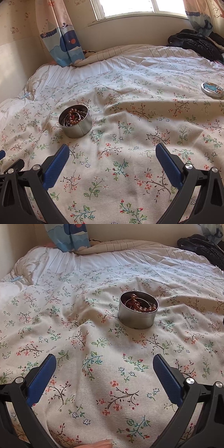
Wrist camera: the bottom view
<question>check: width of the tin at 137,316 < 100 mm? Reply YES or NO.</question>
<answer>YES</answer>
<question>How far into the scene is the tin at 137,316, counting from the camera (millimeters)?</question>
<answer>254</answer>
